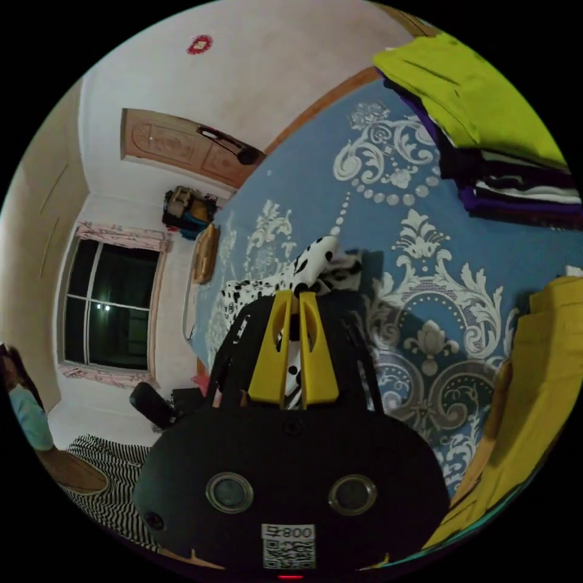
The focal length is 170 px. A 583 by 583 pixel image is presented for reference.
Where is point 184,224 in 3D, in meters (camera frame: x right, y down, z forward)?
(-2.010, -1.356, 2.614)

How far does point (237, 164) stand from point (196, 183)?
858mm

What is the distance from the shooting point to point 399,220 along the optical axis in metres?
0.20

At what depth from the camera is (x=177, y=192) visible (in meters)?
2.20

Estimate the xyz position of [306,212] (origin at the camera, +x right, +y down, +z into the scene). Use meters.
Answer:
(0.031, -0.192, 0.354)

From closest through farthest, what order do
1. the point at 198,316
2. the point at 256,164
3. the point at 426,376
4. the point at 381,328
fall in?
the point at 426,376
the point at 381,328
the point at 198,316
the point at 256,164

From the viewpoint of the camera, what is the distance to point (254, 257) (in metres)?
0.53

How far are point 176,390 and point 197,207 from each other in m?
3.35

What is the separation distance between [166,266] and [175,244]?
19.80 inches

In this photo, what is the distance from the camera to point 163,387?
8.092 feet

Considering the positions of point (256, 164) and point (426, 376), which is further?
point (256, 164)

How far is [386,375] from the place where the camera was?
0.19 m

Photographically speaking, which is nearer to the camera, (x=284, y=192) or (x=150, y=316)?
(x=284, y=192)

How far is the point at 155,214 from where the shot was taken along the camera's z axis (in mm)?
2578

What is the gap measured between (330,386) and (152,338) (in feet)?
12.22

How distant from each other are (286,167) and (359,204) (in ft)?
1.15

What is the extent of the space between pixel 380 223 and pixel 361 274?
0.274 feet

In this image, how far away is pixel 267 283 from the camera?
431 mm

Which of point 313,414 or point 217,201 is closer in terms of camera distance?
point 313,414

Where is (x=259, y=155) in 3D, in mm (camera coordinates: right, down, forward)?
(-473, -1996, 1872)

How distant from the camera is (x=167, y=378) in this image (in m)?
2.56

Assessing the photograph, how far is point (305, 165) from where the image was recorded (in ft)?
1.23

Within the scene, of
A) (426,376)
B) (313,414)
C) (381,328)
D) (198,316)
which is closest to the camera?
(313,414)
